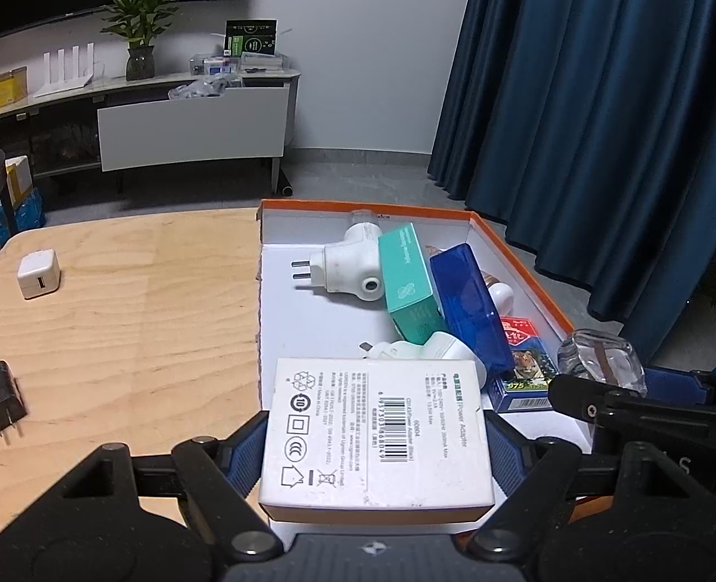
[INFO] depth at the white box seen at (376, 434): 0.128 metres
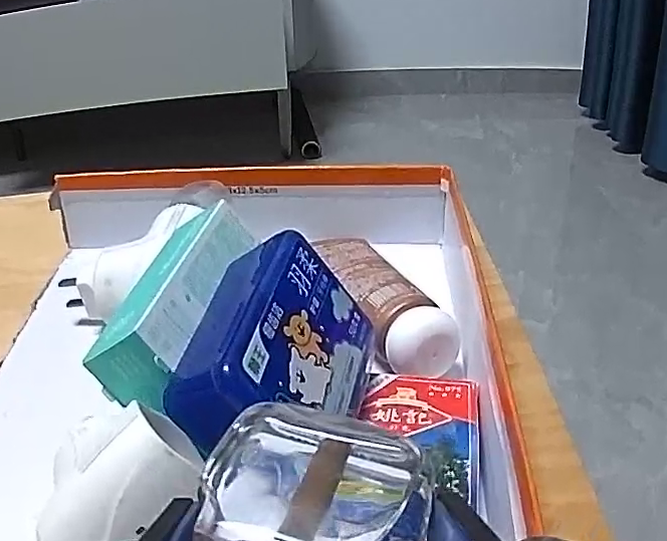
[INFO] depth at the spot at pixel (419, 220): 0.421 metres
